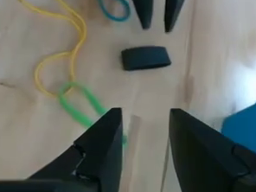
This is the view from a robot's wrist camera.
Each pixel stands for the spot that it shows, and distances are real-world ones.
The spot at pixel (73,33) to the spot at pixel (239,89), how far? 8.3 inches
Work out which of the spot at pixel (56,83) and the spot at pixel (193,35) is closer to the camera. The spot at pixel (56,83)
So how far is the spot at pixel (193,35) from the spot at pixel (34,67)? 7.5 inches
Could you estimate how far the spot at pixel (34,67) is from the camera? 9.5 inches
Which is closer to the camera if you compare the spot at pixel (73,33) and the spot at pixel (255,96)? The spot at pixel (73,33)
